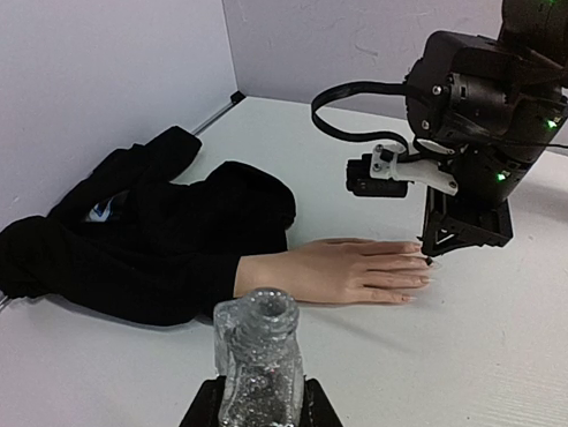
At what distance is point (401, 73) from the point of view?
651 mm

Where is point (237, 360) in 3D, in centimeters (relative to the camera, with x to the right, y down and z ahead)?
(-1.0, 3.2, 8.1)

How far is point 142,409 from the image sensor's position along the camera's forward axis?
32.5 cm

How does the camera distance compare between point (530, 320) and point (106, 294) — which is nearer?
point (530, 320)

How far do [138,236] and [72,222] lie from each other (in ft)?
0.43

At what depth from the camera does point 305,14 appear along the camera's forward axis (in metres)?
0.67

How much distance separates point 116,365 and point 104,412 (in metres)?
0.06

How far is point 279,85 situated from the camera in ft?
2.61

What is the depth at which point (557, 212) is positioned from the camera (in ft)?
1.46

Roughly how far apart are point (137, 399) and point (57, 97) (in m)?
0.42

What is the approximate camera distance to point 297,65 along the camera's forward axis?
2.442 ft

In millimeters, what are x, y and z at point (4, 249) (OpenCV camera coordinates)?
(-332, 48, 384)

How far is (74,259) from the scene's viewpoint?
41.0 centimetres

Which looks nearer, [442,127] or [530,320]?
[442,127]

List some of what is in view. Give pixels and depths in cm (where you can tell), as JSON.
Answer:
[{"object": "small clear bottle", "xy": [257, 387]}, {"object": "crumpled black sleeve", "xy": [160, 237], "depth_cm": 42.7}]

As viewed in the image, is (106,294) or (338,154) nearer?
(106,294)

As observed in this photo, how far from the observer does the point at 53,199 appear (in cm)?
51.6

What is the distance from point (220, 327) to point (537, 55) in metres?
0.25
